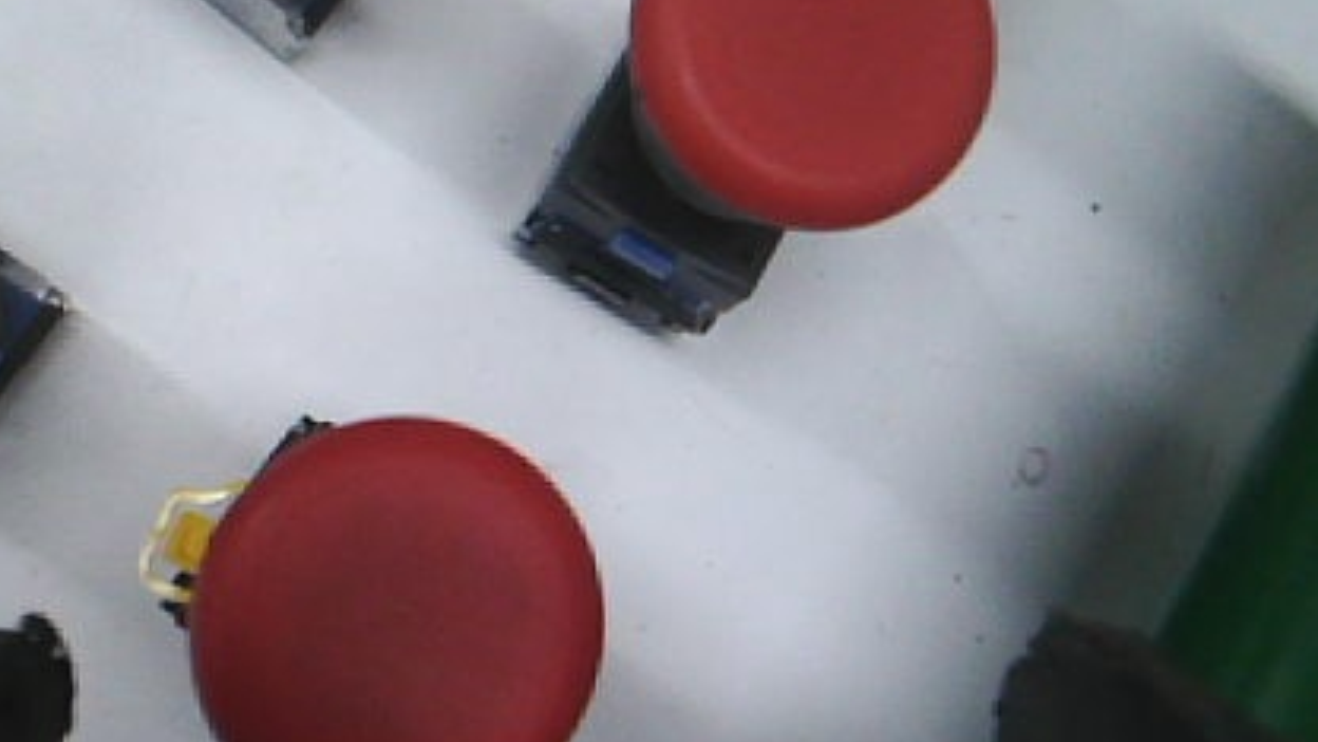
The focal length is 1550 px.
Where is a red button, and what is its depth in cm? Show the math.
Location: (394, 619)
Edges: (191, 627), (600, 627)
Apparent span = 600 - 191 = 409 px
Real span ≈ 3.7 cm
Depth = focal length · real span / apparent span = 1550 · 3.7 / 409 = 14.0 cm
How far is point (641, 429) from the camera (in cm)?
22.5
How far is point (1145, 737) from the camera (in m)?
0.10
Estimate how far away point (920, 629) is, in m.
0.23
